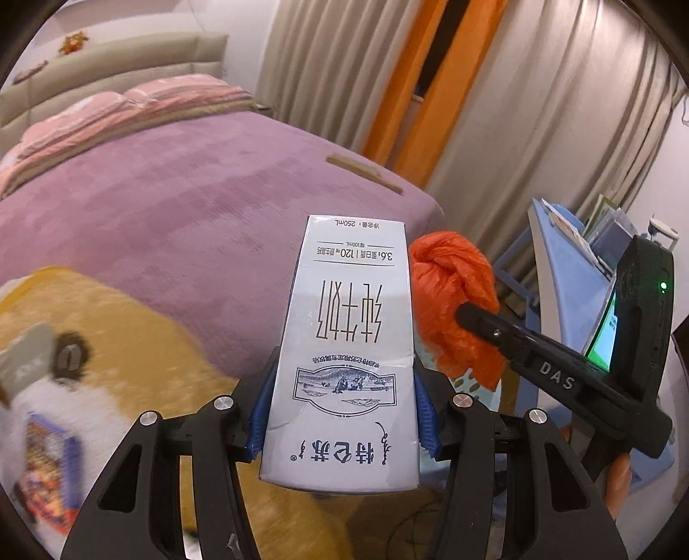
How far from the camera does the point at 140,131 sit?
877 millimetres

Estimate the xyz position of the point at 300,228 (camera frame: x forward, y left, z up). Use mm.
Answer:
(642, 108, 140)

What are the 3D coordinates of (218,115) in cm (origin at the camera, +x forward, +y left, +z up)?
(123.8, 76.4, 103.5)

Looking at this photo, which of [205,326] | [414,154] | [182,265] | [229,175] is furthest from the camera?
[414,154]

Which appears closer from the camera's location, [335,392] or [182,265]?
[335,392]

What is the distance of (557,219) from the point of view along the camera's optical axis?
2.959 ft

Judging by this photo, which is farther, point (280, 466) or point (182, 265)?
point (182, 265)

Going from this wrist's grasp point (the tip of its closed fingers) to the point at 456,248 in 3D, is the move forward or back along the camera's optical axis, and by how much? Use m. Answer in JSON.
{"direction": "forward", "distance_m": 0.060}

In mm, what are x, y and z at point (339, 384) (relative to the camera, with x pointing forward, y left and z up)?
(95, 2, -37)

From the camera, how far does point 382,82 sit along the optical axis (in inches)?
53.70

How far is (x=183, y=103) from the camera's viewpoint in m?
1.028

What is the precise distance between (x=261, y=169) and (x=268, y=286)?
540 mm

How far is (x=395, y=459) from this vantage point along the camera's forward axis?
7.7 centimetres

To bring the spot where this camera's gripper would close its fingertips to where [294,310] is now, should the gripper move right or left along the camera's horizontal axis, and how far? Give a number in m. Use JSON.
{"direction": "left", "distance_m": 0.021}

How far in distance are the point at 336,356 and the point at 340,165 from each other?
104.5cm

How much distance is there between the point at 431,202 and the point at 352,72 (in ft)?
4.022

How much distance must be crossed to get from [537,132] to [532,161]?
0.192 meters

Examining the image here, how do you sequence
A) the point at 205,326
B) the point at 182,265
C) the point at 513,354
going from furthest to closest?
the point at 182,265 → the point at 205,326 → the point at 513,354

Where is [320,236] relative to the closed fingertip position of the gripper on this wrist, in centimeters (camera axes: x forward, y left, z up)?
(0.6, 1.2, 6.1)

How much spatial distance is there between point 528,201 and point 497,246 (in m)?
0.378

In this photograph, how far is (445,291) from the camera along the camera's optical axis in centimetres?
18.5

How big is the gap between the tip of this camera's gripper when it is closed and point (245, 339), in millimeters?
322

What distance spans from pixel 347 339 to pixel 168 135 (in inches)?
54.05

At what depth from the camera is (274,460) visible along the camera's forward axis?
0.075m

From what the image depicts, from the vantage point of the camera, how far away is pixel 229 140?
0.968 m

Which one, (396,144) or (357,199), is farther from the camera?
(396,144)

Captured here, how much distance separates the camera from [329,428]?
0.275ft
